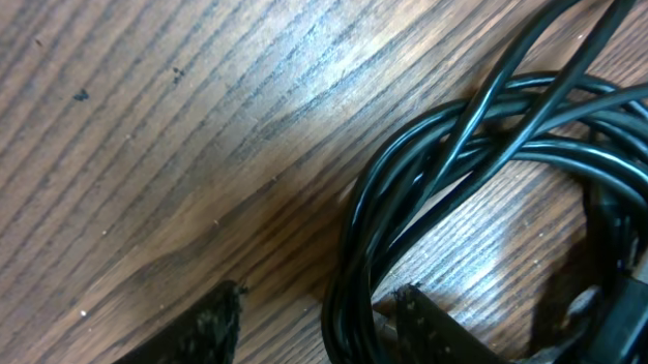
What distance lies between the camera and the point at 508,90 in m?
0.099

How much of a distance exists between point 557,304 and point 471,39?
0.095m

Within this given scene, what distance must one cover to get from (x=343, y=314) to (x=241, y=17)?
9.6cm

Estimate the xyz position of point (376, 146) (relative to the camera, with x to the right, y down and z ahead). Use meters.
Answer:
(0.017, -0.012, 0.109)

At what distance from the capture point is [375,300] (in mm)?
114

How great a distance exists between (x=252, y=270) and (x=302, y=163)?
40 mm

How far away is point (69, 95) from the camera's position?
0.348 feet

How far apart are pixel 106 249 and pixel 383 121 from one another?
10.1cm

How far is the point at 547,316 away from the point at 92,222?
158mm

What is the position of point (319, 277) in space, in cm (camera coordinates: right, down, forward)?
(-0.2, 3.2, 11.3)

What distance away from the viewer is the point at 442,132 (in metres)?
0.097

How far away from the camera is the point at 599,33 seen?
3.47 inches

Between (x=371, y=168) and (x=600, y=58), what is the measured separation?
0.274 ft

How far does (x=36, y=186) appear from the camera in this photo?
0.109 m

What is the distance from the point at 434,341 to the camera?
6.7 cm

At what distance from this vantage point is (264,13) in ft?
0.342

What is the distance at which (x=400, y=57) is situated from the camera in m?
0.106

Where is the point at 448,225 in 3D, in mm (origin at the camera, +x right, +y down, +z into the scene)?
(42, 15, 112)
